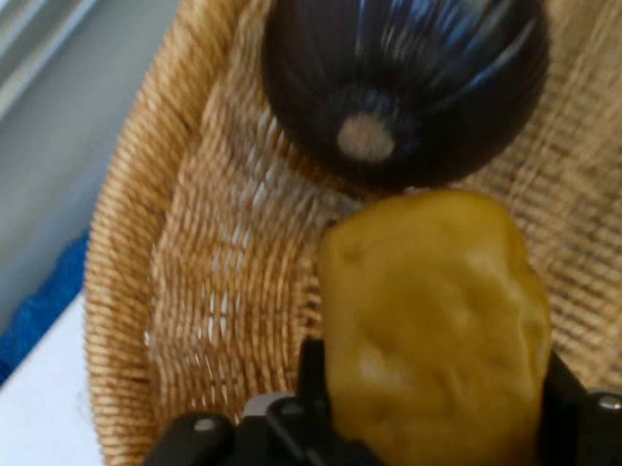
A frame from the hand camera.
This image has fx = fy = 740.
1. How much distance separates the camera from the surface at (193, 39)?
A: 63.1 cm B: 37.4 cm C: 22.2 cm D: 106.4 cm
C
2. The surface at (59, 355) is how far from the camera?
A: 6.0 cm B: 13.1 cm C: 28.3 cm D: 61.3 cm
C
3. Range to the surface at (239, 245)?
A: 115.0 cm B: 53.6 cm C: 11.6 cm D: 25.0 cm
D
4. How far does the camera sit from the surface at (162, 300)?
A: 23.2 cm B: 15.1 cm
A
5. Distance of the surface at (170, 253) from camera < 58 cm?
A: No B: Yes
B
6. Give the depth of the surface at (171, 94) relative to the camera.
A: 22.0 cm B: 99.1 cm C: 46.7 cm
A
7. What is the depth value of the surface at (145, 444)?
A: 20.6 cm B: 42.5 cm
A
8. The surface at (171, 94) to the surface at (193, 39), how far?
1.8 cm.
